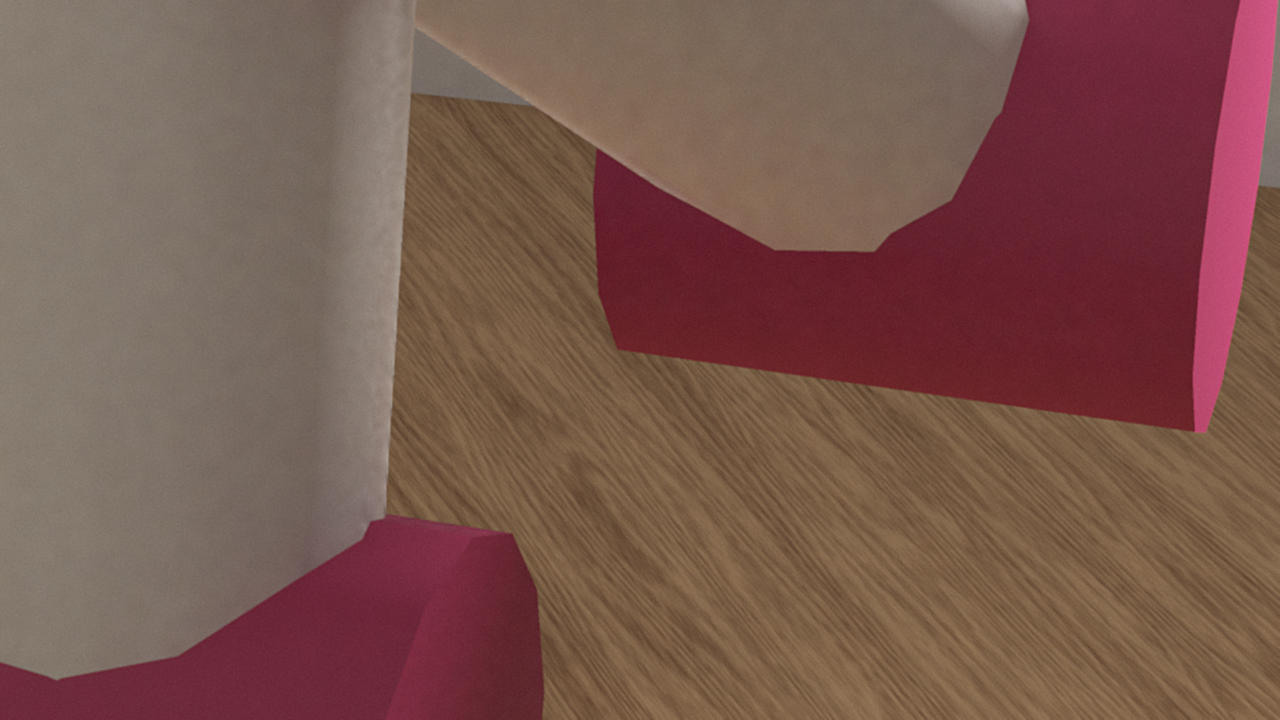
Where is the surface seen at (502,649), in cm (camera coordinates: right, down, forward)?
(-2.1, 4.5, 58.3)

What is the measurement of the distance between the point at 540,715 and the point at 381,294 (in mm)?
94

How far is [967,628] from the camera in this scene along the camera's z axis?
231.0 centimetres

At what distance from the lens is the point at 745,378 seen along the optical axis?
8.623ft

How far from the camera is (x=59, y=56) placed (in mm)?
514

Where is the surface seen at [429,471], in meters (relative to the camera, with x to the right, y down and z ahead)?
(-0.140, 0.074, 2.484)

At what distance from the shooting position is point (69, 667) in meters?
0.536

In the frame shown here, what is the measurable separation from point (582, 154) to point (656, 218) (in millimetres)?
2347

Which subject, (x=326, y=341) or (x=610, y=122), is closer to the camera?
(x=326, y=341)

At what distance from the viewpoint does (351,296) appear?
1.777 feet

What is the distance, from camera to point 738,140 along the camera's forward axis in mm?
614

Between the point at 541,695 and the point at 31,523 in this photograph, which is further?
the point at 541,695

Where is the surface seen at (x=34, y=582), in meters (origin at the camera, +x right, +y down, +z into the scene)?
(-0.087, 0.032, 0.534)

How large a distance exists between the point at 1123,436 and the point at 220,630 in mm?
2059

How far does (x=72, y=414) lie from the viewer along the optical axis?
0.526 m

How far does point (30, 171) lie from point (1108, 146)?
199 mm

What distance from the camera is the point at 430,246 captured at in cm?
282.4

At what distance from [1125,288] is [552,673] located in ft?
5.332

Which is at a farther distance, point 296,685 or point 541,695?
point 541,695

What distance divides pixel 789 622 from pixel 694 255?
1.663 meters

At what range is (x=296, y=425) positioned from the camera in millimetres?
537
